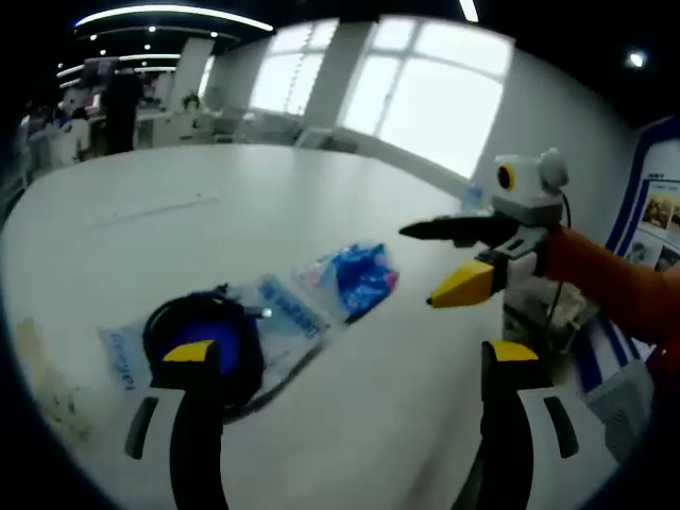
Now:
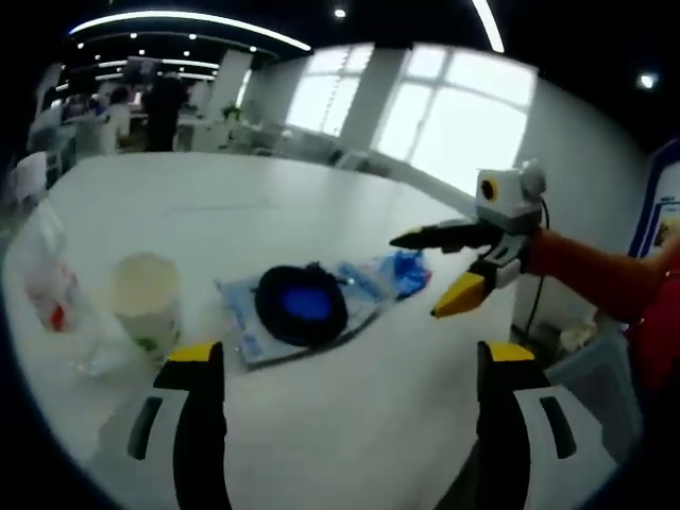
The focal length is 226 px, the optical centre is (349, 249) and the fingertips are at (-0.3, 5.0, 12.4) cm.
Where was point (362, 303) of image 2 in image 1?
[288, 341]
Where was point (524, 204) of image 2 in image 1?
[543, 195]
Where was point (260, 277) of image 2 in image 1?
[148, 319]
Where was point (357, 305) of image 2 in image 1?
[280, 346]
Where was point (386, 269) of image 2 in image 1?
[327, 281]
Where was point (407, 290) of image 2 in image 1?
[362, 305]
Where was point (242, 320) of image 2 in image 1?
[131, 381]
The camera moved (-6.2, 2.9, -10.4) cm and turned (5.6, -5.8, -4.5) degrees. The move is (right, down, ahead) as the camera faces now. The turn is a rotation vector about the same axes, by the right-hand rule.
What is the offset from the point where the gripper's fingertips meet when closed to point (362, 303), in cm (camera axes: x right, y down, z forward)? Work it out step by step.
Same point in image 1: (288, 341)
Lens distortion: too large to triangulate
Depth ≈ 29.8 cm
Right of the camera ≈ 1.9 cm
Down from the camera ≈ 7.2 cm
Offset = (right, down, depth) − fingertips = (1.9, 7.2, 29.8) − (-0.3, 5.0, 12.4) = (2.2, 2.2, 17.4) cm
Between the fingers? no
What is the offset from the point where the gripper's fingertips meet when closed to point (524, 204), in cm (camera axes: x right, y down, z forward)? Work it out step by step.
Same point in image 1: (543, 195)
Lens distortion: noticeable, but triangulation still works here
Without the rotation = (543, 195) rotated by (-5.6, 5.8, 4.5) degrees = (586, 231)
Shift in x = 586 − 524 = 62 px
Pixels from centre = 586 − 349 = 237 px
Depth = (focal length × move right − pixels from centre × move ahead) ÷ shift = (226 × (-6.2) − 237 × (-10.4)) ÷ 62 = (-1401.2 − (-2464.8)) ÷ 62 = 1063.6 ÷ 62 = 17.2 cm
Right of the camera ≈ 17.5 cm
Down from the camera ≈ -4.5 cm
Offset = (right, down, depth) − fingertips = (17.5, -4.5, 17.2) − (-0.3, 5.0, 12.4) = (17.8, -9.5, 4.8) cm
Between the fingers? no
